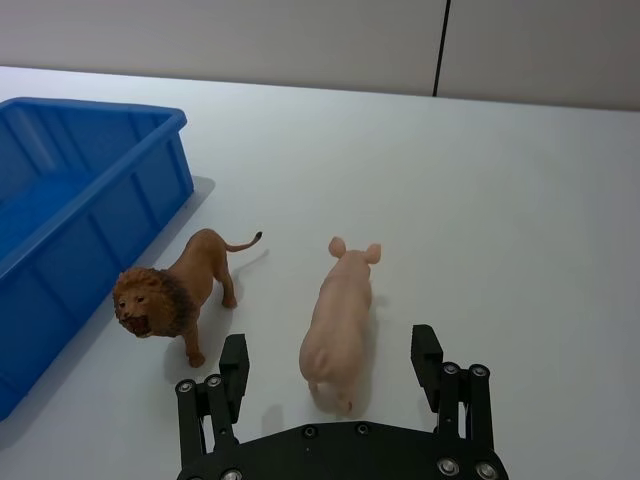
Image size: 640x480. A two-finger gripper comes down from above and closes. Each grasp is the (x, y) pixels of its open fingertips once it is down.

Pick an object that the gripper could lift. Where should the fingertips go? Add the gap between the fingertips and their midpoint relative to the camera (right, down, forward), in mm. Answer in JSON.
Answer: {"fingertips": [[169, 262], [260, 283]], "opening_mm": 66, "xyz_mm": [-66, 21, 250]}

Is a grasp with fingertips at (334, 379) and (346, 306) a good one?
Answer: No

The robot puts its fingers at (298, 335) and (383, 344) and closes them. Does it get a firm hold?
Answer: Yes

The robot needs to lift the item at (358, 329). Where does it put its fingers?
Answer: [[302, 315], [388, 327]]

